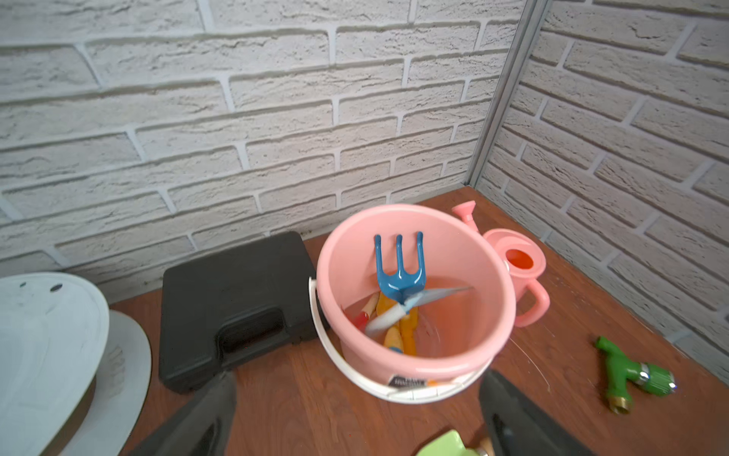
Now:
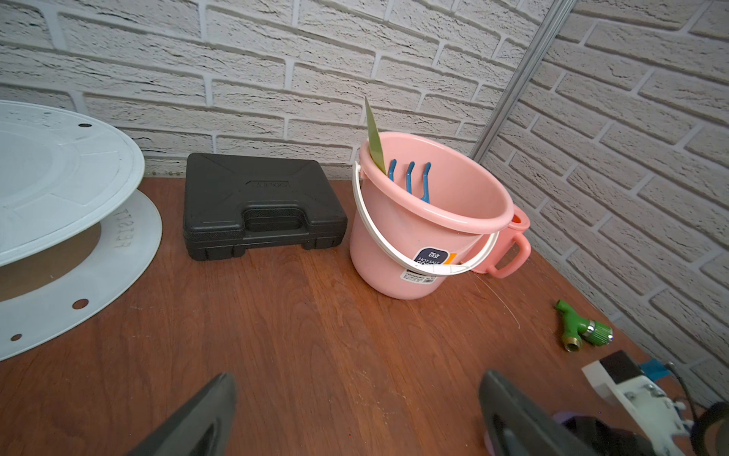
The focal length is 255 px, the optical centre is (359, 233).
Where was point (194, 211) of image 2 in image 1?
[166, 353]
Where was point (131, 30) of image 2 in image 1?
[73, 180]
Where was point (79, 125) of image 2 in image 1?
[50, 291]
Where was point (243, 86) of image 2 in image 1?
[201, 183]
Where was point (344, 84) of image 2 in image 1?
[306, 142]
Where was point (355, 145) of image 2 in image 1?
[338, 190]
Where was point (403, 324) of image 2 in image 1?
[404, 423]
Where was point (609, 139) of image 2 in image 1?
[643, 120]
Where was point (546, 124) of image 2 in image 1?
[558, 108]
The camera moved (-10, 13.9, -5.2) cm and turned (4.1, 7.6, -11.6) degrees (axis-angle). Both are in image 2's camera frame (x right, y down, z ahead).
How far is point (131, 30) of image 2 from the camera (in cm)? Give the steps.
In image 1: (73, 180)
Lens distortion: small, but non-square pixels can throw off triangulation
Depth ≈ 36.0 cm
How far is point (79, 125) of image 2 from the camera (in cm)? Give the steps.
In image 1: (50, 291)
Lens distortion: small
Without the rotation = (50, 291) rotated by (-4.1, -7.6, 11.6) degrees = (-64, 243)
Shift in x = -64 - 79 = -143 px
Pixels from centre = -64 - 359 = -423 px
Depth = (focal length × move right - pixels from centre × move ahead) / shift = (255 × (-10) - (-423) × (-5.2)) / (-143) = (-2550 - 2199.6) / (-143) = -4749.6 / (-143) = 33.2 cm
